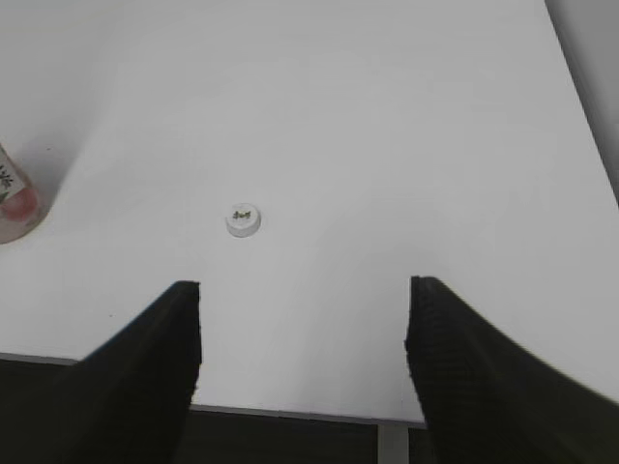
Q: If I'm looking through this camera, how far away is the spot at pixel (538, 169)?
A: roughly 17.1 inches
Q: please estimate depth for the spot at pixel (31, 20)
A: roughly 22.2 inches
Q: Quick one: depth of the spot at pixel (536, 97)?
A: roughly 19.2 inches
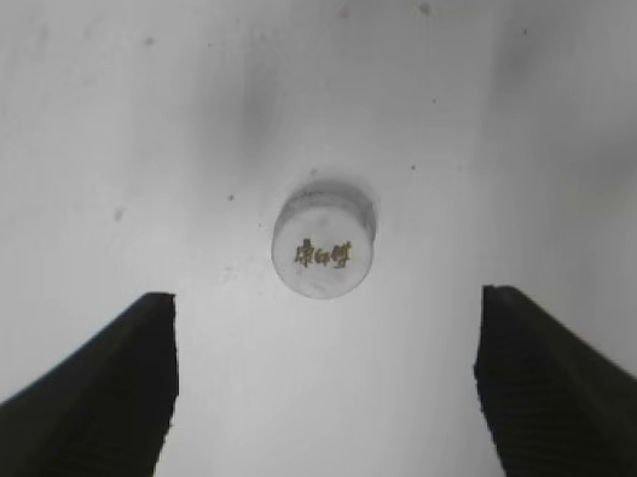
Q: If I'm looking through this camera, how far away is the spot at pixel (258, 399)?
A: roughly 7.9 inches
Q: please estimate depth for the spot at pixel (403, 116)
A: roughly 6.2 inches
Q: Quick one: depth of the spot at pixel (582, 331)?
A: roughly 7.1 inches
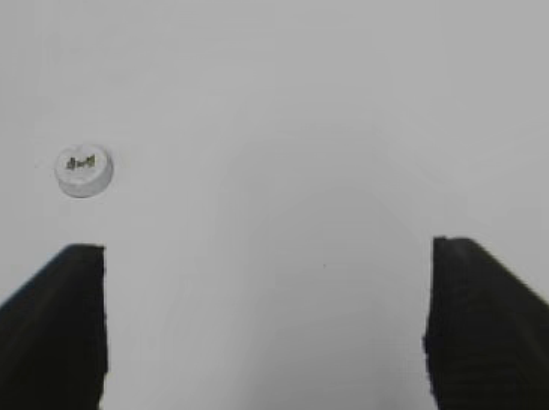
Q: If I'm looking through this camera, how far away is the spot at pixel (301, 35)?
A: roughly 17.5 inches
Q: please estimate depth for the spot at pixel (244, 78)
A: roughly 16.8 inches
Q: Quick one: depth of the spot at pixel (89, 119)?
A: roughly 16.3 inches
